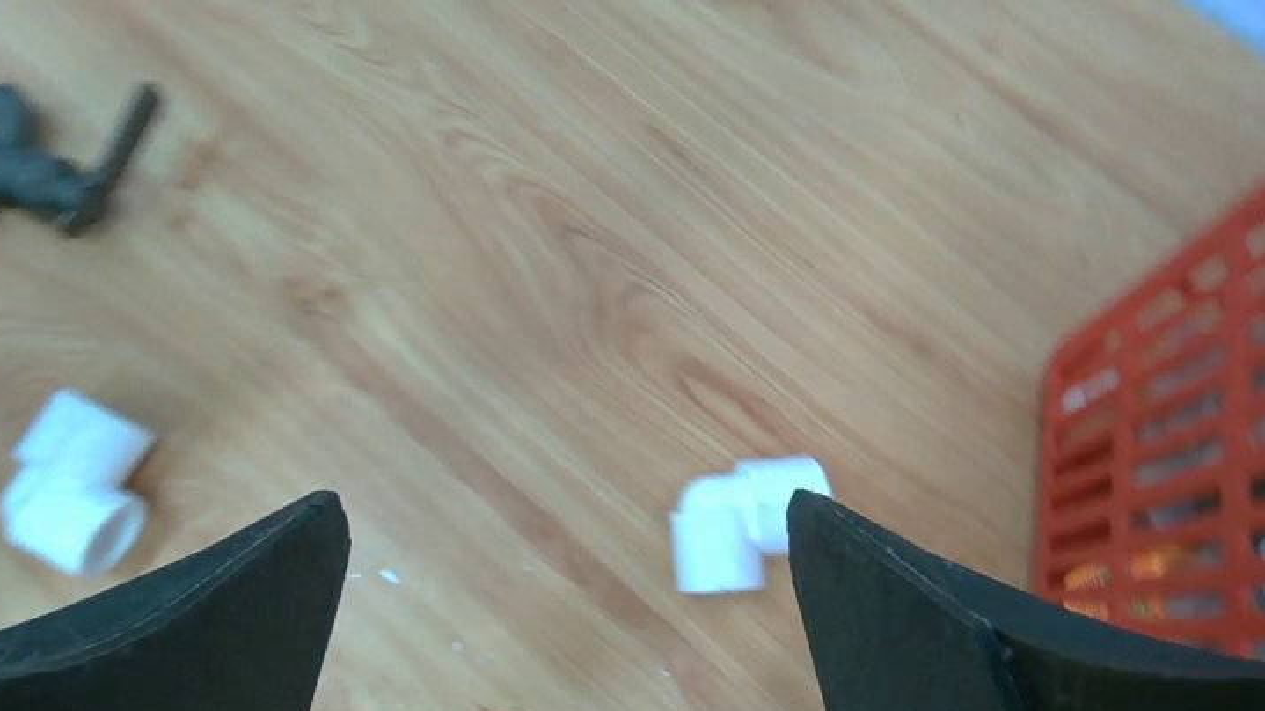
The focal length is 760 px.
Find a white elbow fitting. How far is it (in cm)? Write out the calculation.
Location: (73, 518)
Endpoints: (40, 558), (118, 416)
Size in the image = sqrt((118 - 40)^2 + (558 - 416)^2) = 162 px
Real size ≈ 5.7 cm
Distance = focal length * real size / size in the image = 760 * 5.7 / 162 = 26.7 cm
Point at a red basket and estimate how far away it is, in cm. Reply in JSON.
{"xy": [1183, 444], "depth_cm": 23.3}
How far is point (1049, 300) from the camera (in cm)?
34.9
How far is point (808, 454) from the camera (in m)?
0.323
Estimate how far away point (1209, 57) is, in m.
0.392
